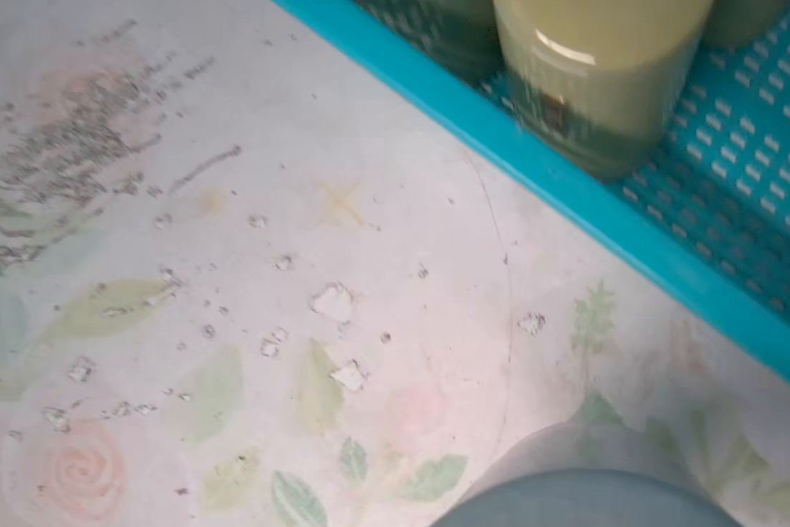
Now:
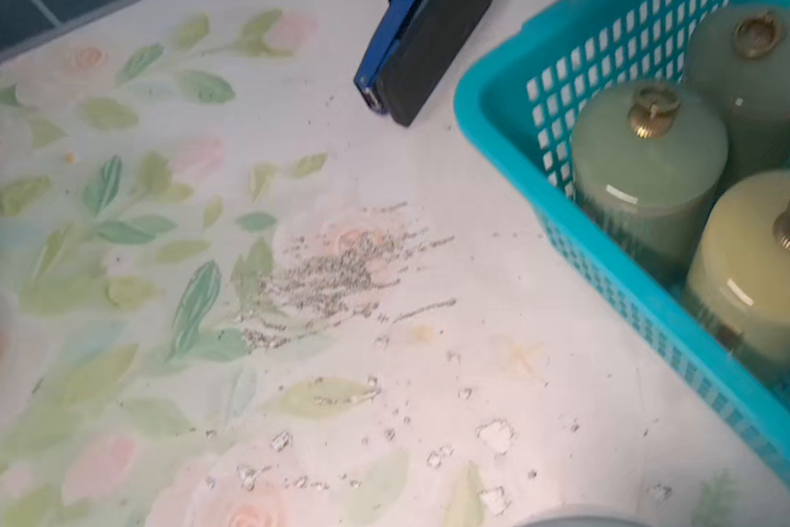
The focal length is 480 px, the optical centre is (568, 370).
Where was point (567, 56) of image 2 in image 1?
out of view
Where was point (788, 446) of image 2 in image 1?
[615, 236]
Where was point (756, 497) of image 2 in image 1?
[636, 302]
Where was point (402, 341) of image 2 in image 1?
[189, 217]
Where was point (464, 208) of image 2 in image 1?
[218, 12]
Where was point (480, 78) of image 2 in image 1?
out of view
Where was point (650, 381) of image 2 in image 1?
[501, 197]
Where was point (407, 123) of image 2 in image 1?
out of view
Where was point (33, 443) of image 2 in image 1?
out of view
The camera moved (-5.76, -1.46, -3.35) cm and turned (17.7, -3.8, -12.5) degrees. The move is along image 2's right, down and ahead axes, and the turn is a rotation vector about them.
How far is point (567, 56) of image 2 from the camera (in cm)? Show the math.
In image 1: out of view, so can't triangulate
Depth ≈ 26.7 cm
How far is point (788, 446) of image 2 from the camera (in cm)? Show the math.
In image 1: (615, 236)
Lens distortion: small, but non-square pixels can throw off triangulation
Depth ≈ 18.7 cm
